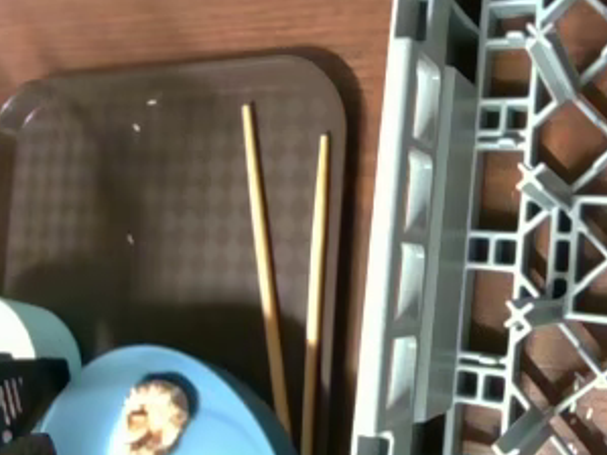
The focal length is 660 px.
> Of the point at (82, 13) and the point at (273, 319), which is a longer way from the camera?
the point at (82, 13)
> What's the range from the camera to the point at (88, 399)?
40.0 cm
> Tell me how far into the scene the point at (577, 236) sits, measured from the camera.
29.7 cm
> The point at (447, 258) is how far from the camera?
30.1 cm
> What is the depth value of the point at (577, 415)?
29.9 cm
